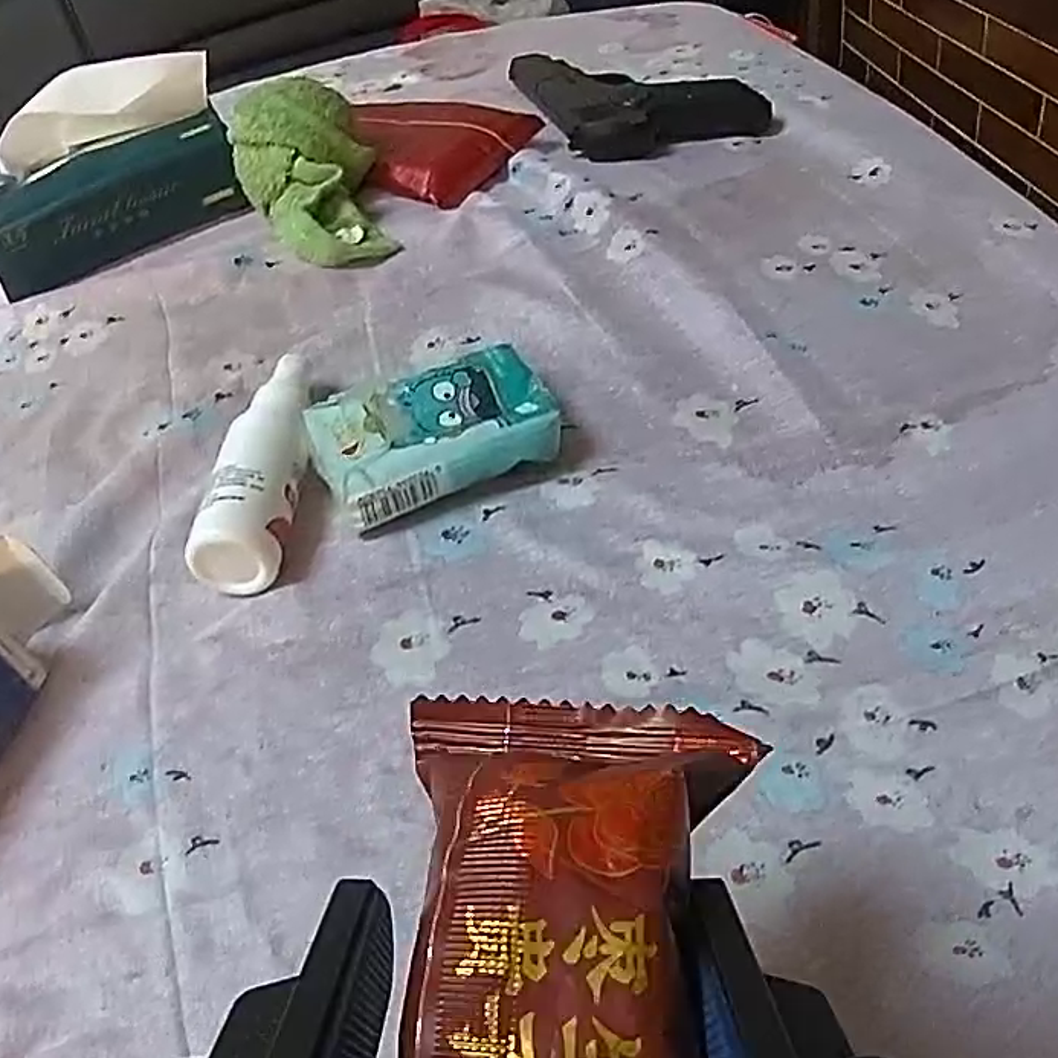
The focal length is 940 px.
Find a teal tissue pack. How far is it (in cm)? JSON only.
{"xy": [438, 426], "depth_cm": 29.1}
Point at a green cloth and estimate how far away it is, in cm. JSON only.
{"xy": [310, 158], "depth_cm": 39.9}
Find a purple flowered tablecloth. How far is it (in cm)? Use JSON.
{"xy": [843, 380], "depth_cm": 31.1}
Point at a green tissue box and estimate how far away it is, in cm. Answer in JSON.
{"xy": [112, 203], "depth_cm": 40.7}
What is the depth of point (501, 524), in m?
0.286
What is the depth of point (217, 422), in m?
0.327
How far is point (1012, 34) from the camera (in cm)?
69.0
